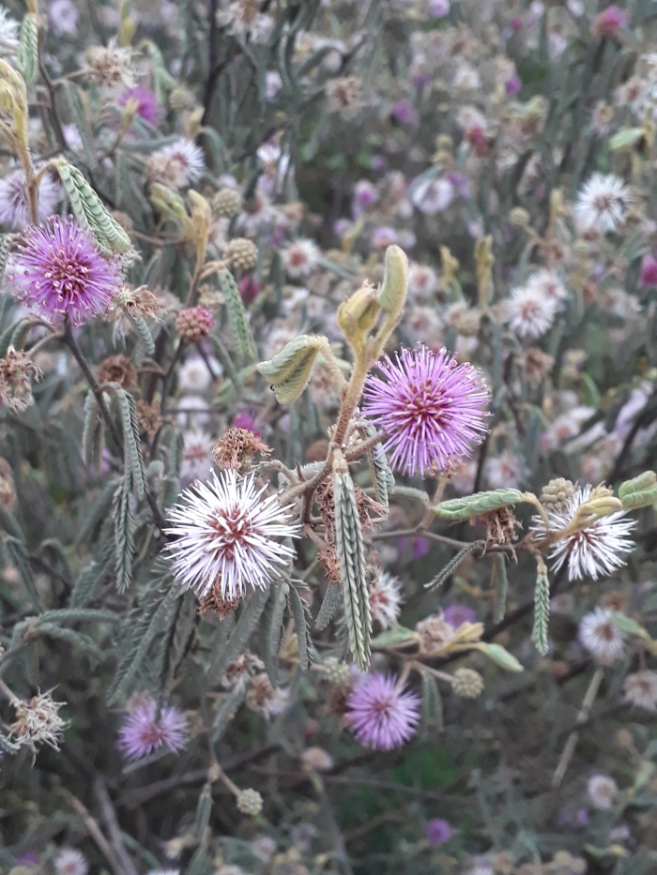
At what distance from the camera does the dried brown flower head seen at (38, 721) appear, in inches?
Around 8.4 inches.
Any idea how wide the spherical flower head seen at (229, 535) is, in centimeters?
It measures about 2.0 centimeters.
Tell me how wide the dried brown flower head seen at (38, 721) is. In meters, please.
Looks like 0.010 meters.
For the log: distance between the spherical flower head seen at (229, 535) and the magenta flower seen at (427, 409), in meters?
It's about 0.037 meters.
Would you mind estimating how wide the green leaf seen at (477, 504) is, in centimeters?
Around 0.4 centimeters, I'd say.
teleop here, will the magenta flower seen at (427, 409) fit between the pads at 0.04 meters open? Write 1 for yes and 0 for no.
1
